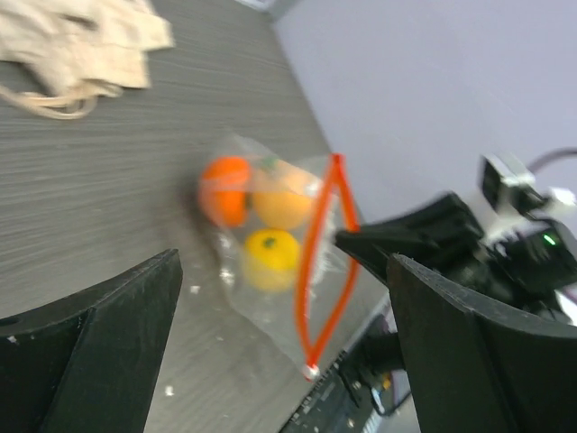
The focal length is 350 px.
- Is the orange fruit near (225, 178) narrow enough for a parallel gripper with a 0.1 meters stroke? Return a boolean.
- true
- As seen in the frame, should the orange fruit near (225, 178) be carried up or down to reach the yellow lemon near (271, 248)?
- down
- quick one: does the orange fruit near (225, 178) move right or left to get to the beige cloth near (83, 47)?
- left
- With the yellow lemon as the goal, is the required motion of the beige cloth near (83, 47) to the left or to the right in the image?
- right
- The beige cloth near (83, 47) remains still. In the picture, must the orange fruit near (225, 178) travel down or up to get to it?
- up
